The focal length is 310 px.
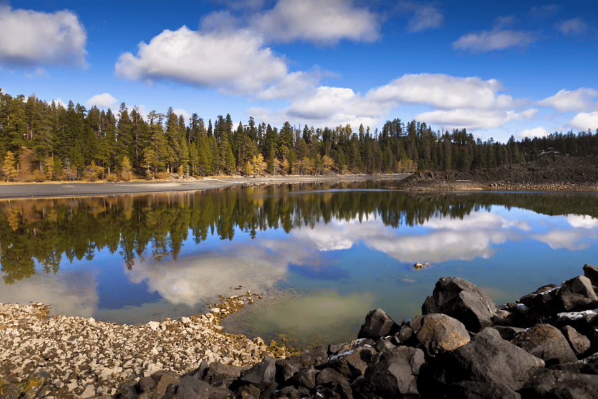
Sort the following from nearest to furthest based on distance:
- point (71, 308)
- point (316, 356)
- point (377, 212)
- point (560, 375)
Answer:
1. point (560, 375)
2. point (316, 356)
3. point (71, 308)
4. point (377, 212)

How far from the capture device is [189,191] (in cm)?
6406

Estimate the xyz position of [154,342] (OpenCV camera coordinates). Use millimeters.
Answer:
(-3552, 3506, 7566)

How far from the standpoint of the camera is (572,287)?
7.04 meters

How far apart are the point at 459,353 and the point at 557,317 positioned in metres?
3.21

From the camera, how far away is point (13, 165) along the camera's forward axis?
2879 inches

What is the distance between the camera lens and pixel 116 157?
248ft

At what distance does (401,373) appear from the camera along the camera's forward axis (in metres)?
4.98

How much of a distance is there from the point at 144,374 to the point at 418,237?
59.7ft

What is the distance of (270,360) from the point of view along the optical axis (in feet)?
20.5

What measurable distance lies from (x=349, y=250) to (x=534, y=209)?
104 feet

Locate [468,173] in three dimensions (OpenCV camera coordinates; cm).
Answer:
(4201, -658, 7662)

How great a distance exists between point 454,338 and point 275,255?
11047 millimetres

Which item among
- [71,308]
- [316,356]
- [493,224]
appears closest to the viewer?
[316,356]

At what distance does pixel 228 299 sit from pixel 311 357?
4.88 m

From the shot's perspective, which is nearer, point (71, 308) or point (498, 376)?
point (498, 376)

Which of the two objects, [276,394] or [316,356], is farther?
[316,356]

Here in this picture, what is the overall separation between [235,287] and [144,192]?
180ft

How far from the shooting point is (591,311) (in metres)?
6.14

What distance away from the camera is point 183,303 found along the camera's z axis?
400 inches

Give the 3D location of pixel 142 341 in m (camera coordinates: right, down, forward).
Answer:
(-3.83, 3.49, 7.57)

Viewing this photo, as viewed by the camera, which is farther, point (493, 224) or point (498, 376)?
point (493, 224)

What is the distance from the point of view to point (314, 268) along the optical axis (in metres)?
14.2
